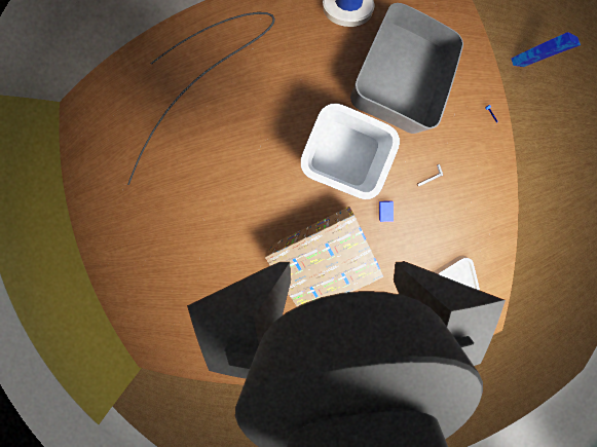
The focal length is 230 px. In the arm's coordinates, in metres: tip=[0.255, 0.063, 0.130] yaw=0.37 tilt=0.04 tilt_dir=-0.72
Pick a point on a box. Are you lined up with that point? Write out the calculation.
Box: at (327, 258)
Spot straight below the gripper: (332, 208)
Gap right in the image ≈ -0.010 m
Gap up in the image ≈ -0.062 m
Image right, in the arm's axes = (cos(yaw), sin(yaw)) = (cos(0.37), sin(0.37)) = (0.932, 0.362)
Image up, in the arm's axes = (-sin(yaw), cos(yaw)) = (-0.362, 0.932)
Move = gap right × image right + gap up × image up = -0.010 × (0.932, 0.362) + (-0.062) × (-0.362, 0.932) = (0.013, -0.061) m
Target = tip + move = (0.255, 0.063) + (0.013, -0.061) = (0.268, 0.002) m
Length of the move = √(0.013² + (-0.061)²) = 0.062 m
Lined up (within 0.02 m)? 0.062 ≥ 0.02, so no
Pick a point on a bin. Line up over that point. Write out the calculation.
Bin: at (349, 151)
Spot straight below the gripper: (332, 208)
Gap right in the image ≈ 0.026 m
Gap up in the image ≈ 0.091 m
Image right, in the arm's axes = (cos(yaw), sin(yaw)) = (cos(0.37), sin(0.37)) = (0.932, 0.362)
Image up, in the arm's axes = (-sin(yaw), cos(yaw)) = (-0.362, 0.932)
Move = gap right × image right + gap up × image up = 0.026 × (0.932, 0.362) + 0.091 × (-0.362, 0.932) = (-0.009, 0.094) m
Target = tip + move = (0.255, 0.063) + (-0.009, 0.094) = (0.246, 0.157) m
Length of the move = √((-0.009)² + 0.094²) = 0.094 m
Lined up before moving (within 0.02 m)? 0.094 ≥ 0.02, so no
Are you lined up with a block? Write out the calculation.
Block: at (385, 211)
Spot straight below the gripper: (332, 208)
Gap right in the image ≈ 0.085 m
Gap up in the image ≈ -0.003 m
Image right, in the arm's axes = (cos(yaw), sin(yaw)) = (cos(0.37), sin(0.37)) = (0.932, 0.362)
Image up, in the arm's axes = (-sin(yaw), cos(yaw)) = (-0.362, 0.932)
Move = gap right × image right + gap up × image up = 0.085 × (0.932, 0.362) + (-0.003) × (-0.362, 0.932) = (0.080, 0.028) m
Target = tip + move = (0.255, 0.063) + (0.080, 0.028) = (0.335, 0.091) m
Length of the move = √(0.080² + 0.028²) = 0.085 m
Lined up (within 0.02 m)? 0.085 ≥ 0.02, so no
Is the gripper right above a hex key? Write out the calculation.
Hex key: at (432, 178)
Spot straight below the gripper: (332, 208)
Gap right in the image ≈ 0.166 m
Gap up in the image ≈ 0.052 m
Image right, in the arm's axes = (cos(yaw), sin(yaw)) = (cos(0.37), sin(0.37)) = (0.932, 0.362)
Image up, in the arm's axes = (-sin(yaw), cos(yaw)) = (-0.362, 0.932)
Move = gap right × image right + gap up × image up = 0.166 × (0.932, 0.362) + 0.052 × (-0.362, 0.932) = (0.136, 0.109) m
Target = tip + move = (0.255, 0.063) + (0.136, 0.109) = (0.391, 0.172) m
Length of the move = √(0.136² + 0.109²) = 0.174 m
Lined up (within 0.02 m)? 0.174 ≥ 0.02, so no
